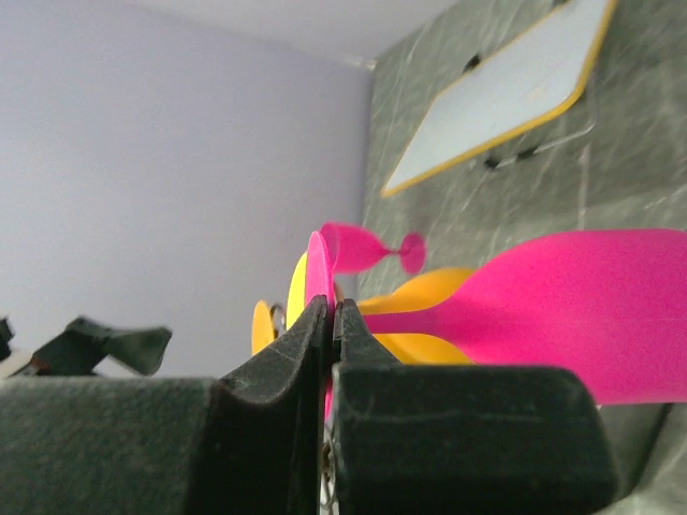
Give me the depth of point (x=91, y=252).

Approximately 28 inches.

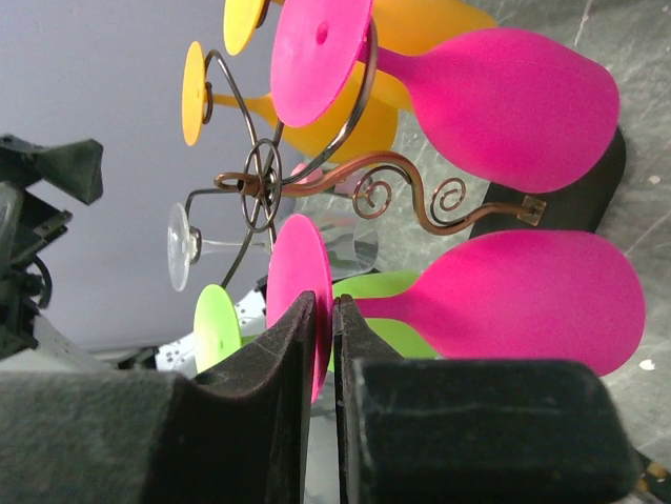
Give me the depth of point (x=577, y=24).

Approximately 16 inches.

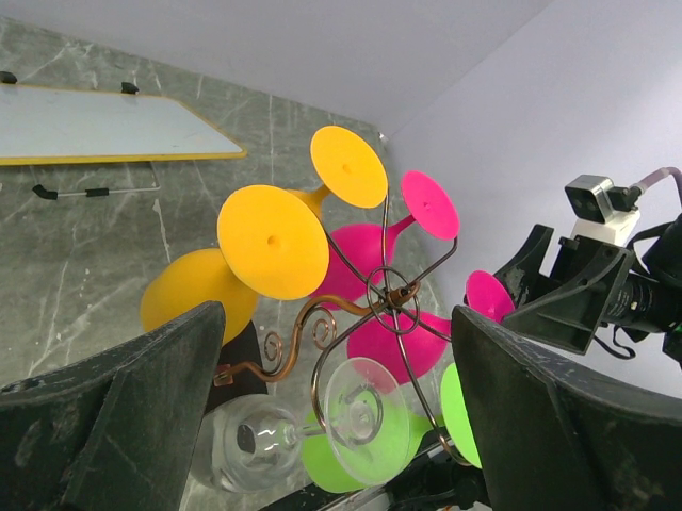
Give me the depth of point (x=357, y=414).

Approximately 9 inches.

